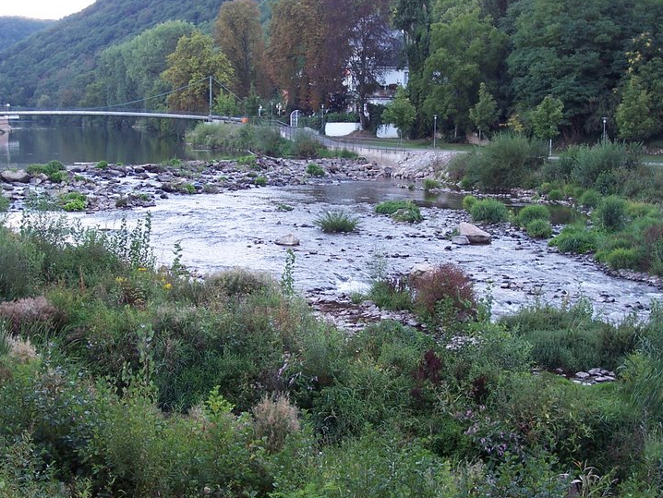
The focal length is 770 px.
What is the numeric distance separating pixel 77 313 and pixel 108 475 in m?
3.93

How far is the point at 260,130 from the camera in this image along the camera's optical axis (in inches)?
2087

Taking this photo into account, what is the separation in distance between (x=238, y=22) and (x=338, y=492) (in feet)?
240

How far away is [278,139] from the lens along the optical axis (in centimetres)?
5143

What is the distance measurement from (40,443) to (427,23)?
178ft

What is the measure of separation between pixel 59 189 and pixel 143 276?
20.0 meters

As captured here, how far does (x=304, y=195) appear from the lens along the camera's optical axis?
30540 mm

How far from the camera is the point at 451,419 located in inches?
285

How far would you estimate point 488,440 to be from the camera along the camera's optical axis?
669 cm

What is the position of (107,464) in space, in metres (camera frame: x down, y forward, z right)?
(1.45, 5.18, -1.51)

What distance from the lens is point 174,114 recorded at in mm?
74563

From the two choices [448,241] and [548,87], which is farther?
[548,87]

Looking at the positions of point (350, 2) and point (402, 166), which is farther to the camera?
point (350, 2)

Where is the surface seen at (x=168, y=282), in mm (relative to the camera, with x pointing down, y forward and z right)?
(465, 10669, -2280)

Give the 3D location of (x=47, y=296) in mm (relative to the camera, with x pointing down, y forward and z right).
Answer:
(574, 9167, -3445)

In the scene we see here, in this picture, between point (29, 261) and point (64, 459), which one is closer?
point (64, 459)

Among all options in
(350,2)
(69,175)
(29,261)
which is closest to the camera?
(29,261)

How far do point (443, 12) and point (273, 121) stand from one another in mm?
19601

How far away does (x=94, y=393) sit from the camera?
6006 millimetres

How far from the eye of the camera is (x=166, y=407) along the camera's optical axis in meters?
7.21

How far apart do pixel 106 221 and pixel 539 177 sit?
1797 cm

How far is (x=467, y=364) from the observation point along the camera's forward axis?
815cm

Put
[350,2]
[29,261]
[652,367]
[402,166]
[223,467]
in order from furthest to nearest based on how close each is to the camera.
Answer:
[350,2], [402,166], [29,261], [652,367], [223,467]
